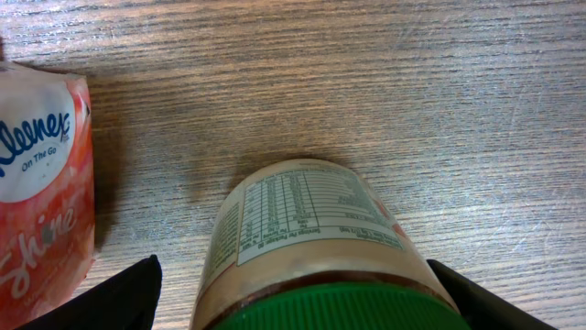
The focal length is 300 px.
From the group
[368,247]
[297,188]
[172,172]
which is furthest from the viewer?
[172,172]

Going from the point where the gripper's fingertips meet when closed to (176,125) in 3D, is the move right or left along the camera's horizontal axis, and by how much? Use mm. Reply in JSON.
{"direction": "left", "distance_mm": 39}

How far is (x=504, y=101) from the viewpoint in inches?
4.23

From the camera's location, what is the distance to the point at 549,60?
4.05 inches

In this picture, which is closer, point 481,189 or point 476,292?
point 476,292

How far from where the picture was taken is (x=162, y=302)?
0.438 feet

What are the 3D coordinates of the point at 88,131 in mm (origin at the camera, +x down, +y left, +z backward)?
(-10, 64, -93)

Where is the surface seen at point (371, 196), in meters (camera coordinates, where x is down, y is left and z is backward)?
(0.010, -0.025, -0.092)

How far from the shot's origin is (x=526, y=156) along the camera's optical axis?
0.386 feet

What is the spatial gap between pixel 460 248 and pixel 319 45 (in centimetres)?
11.0

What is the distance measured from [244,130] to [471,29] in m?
0.082

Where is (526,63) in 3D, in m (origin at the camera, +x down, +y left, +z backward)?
(-0.035, -0.082, -0.103)

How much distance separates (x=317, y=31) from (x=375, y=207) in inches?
2.24

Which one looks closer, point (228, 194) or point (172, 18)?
point (172, 18)

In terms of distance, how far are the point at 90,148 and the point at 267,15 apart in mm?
71

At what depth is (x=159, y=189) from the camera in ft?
0.363

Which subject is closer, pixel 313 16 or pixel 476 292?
pixel 476 292

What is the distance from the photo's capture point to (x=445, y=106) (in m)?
0.107

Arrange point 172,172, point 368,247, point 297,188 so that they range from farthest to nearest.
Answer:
1. point 172,172
2. point 297,188
3. point 368,247

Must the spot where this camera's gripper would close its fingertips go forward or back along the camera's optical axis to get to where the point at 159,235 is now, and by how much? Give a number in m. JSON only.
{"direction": "forward", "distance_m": 0.024}

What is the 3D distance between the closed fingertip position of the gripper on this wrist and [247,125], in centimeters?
5.1

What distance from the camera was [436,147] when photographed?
0.113 metres

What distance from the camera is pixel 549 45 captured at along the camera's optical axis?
0.101 meters

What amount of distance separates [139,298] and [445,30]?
12.4 centimetres

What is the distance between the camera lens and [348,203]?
7.8 cm

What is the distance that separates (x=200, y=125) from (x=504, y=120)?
0.111 m

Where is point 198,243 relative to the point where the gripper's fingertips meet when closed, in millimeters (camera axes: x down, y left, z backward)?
(-2, 38, -27)
